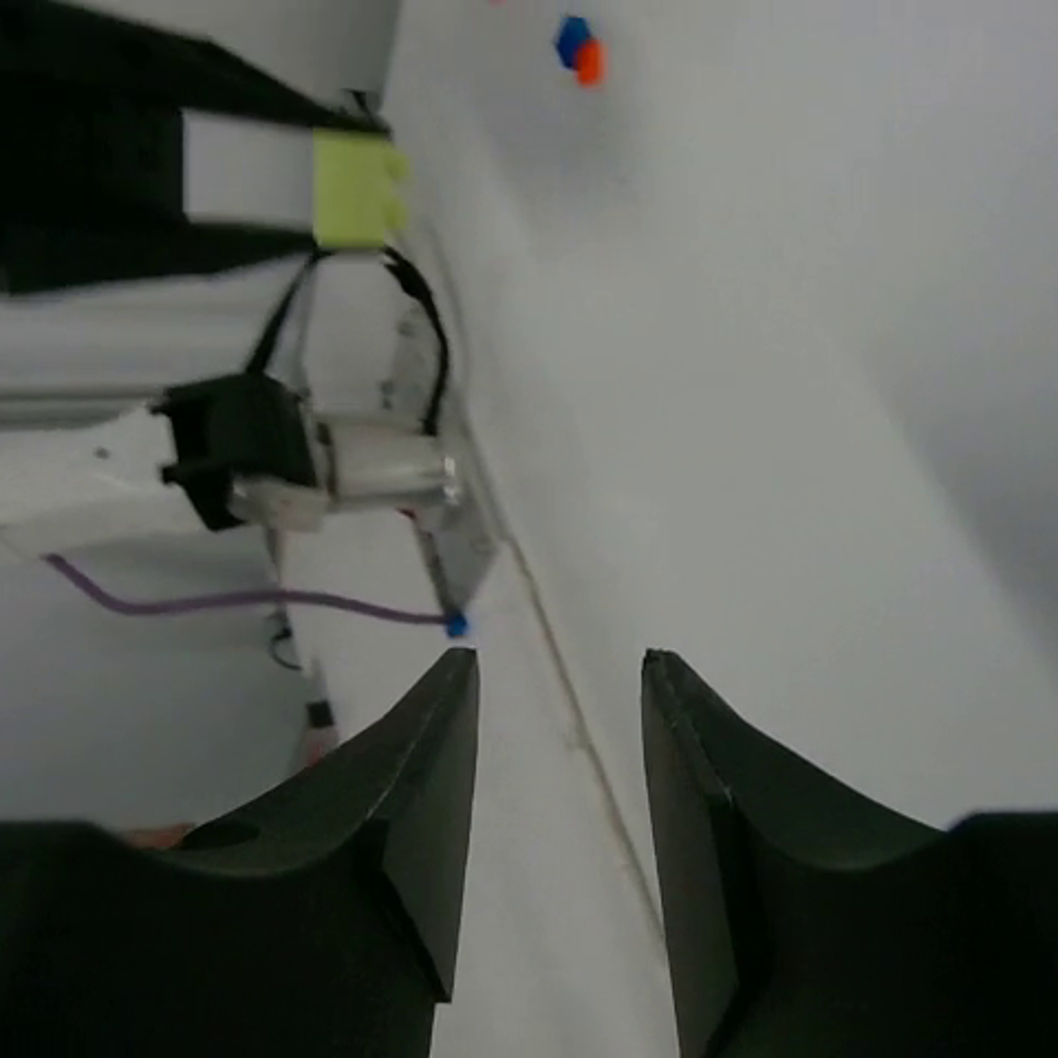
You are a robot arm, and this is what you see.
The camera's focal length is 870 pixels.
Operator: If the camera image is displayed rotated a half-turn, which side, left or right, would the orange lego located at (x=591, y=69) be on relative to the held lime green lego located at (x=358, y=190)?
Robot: left
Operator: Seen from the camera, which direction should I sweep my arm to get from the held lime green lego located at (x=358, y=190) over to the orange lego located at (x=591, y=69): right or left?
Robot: right
